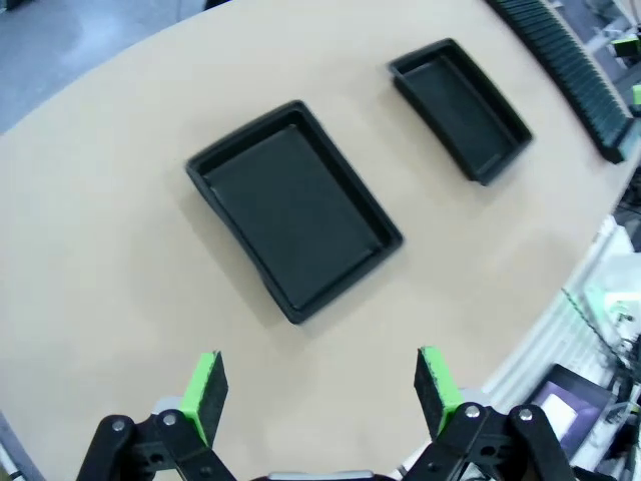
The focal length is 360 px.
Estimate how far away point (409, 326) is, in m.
0.370
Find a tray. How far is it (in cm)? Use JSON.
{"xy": [303, 215], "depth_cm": 36.5}
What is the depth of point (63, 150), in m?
0.322
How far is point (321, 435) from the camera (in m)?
0.330
